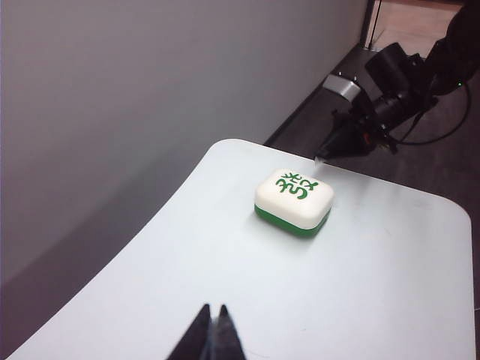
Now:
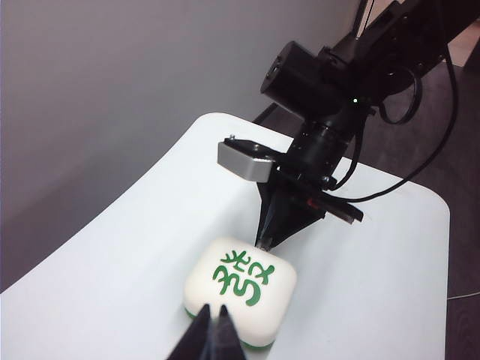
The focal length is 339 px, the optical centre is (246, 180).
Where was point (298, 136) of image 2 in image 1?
moved
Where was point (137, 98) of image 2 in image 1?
[152, 135]
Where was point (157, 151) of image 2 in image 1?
[174, 183]
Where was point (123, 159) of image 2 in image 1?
[143, 194]
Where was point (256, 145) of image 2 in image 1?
moved
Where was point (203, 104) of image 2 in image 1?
[216, 133]
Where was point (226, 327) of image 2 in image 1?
on the gripper
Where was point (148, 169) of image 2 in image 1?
[167, 201]
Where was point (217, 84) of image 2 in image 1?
[227, 113]
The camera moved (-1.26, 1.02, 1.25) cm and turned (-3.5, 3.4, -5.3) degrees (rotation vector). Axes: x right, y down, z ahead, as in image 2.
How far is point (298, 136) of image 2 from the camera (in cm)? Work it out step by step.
Same point in image 1: it moved, so can't triangulate
Depth by eye ≈ 37.3 cm
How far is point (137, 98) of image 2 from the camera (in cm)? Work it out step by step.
Same point in image 1: (152, 135)
Lens distortion: small
Without the rotation = (152, 135) rotated by (3.5, -3.4, 5.3) degrees = (135, 103)
Parallax in y = 103 − 98 = 5 px, too small to triangulate
Depth by eye ≈ 96.8 cm
